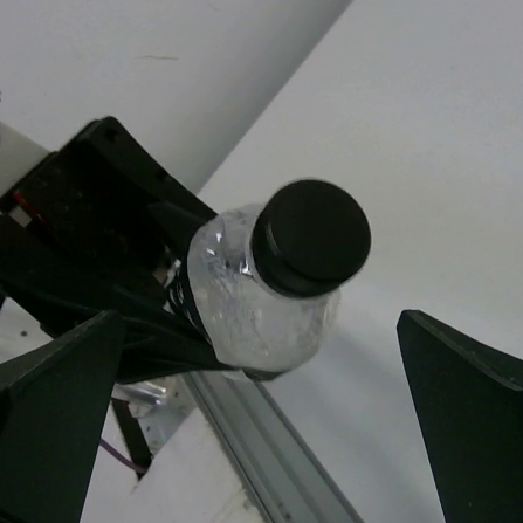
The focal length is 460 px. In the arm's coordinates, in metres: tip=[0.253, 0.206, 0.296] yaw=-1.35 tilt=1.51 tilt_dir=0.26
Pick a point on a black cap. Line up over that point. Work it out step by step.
Black cap: pixel (310, 234)
Where the gripper would land: (259, 321)
Offset right in the image ≈ 0.033 m
Offset up in the image ≈ 0.007 m
Image right, in the arm's axes = (cos(yaw), sin(yaw)) = (cos(-1.35), sin(-1.35)) = (0.219, -0.976)
Image up, in the arm's axes = (-sin(yaw), cos(yaw)) = (0.976, 0.219)
Move = offset right × image right + offset up × image up = 0.033 × (0.219, -0.976) + 0.007 × (0.976, 0.219) = (0.014, -0.031) m
Target = tip + move = (0.253, 0.206) + (0.014, -0.031) = (0.267, 0.175) m
Length of the move = √(0.014² + (-0.031)²) = 0.034 m
Lined up already (within 0.02 m)? 0.034 ≥ 0.02, so no
